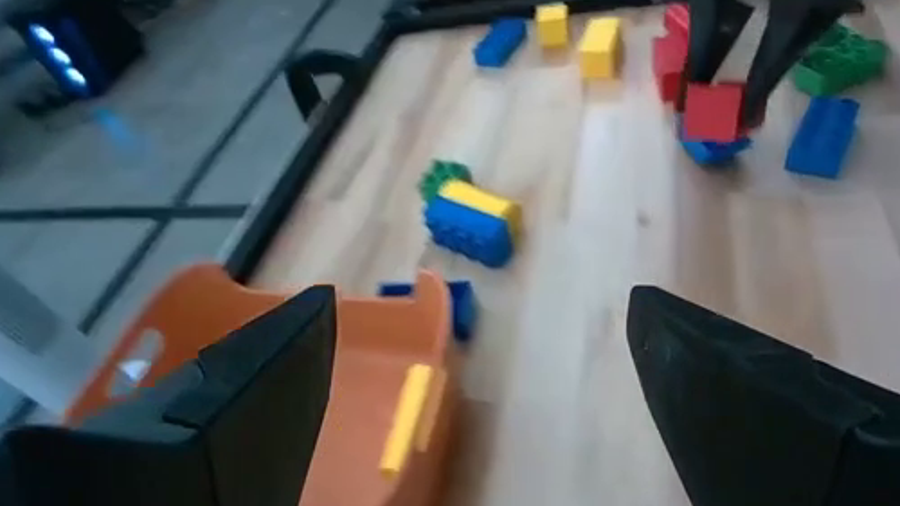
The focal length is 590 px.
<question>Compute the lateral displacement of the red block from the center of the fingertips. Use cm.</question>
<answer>right: 14.8</answer>
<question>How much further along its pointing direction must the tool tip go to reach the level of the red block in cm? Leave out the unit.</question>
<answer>23.4</answer>
